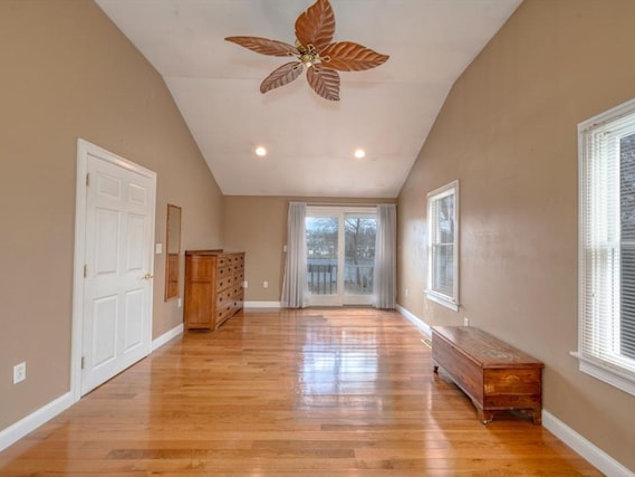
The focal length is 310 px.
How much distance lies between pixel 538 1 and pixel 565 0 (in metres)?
0.32

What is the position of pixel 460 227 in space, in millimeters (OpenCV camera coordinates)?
(1660, -131, 3588)

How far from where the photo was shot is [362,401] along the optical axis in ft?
8.35

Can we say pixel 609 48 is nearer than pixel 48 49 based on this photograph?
Yes

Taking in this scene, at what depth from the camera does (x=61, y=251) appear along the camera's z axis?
2384 millimetres

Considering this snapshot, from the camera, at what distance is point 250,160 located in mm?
5402

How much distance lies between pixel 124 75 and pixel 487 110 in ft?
11.8

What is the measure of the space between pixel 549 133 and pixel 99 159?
3.61 m

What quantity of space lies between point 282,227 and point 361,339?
3.02m

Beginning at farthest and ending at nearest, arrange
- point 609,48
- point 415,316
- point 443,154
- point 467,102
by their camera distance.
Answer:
point 415,316, point 443,154, point 467,102, point 609,48

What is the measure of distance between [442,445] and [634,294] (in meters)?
1.43

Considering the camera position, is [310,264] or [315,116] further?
[310,264]

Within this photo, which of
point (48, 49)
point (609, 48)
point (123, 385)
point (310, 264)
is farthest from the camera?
point (310, 264)

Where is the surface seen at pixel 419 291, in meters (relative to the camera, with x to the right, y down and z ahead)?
(1.65, 0.85, 5.02)

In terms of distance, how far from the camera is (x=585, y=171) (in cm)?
188

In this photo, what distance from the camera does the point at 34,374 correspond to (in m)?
2.17

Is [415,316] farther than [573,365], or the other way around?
[415,316]

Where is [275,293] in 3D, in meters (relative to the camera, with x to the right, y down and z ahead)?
(-0.87, 1.12, 6.42)

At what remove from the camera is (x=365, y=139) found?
4.87m

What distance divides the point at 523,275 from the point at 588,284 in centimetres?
59

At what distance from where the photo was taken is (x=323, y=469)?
70.3 inches

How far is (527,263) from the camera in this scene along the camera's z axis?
7.96 feet

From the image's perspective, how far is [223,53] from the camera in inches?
130
